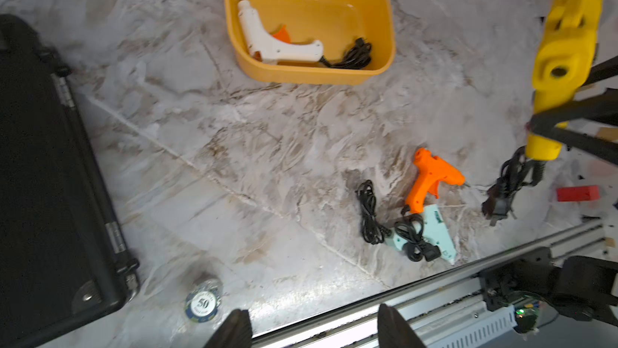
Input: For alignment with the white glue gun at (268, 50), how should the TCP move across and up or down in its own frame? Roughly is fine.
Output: Left by 7 centimeters, up by 8 centimeters
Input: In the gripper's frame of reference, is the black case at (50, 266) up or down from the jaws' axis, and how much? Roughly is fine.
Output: Down by 9 centimeters
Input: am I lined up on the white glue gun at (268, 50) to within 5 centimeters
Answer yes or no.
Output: No
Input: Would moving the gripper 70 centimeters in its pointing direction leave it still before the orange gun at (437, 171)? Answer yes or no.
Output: No
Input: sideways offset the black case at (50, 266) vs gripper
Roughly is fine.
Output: Left by 25 centimeters
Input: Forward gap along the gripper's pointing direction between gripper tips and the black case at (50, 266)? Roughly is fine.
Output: 11 centimeters
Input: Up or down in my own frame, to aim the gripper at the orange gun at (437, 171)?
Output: Down
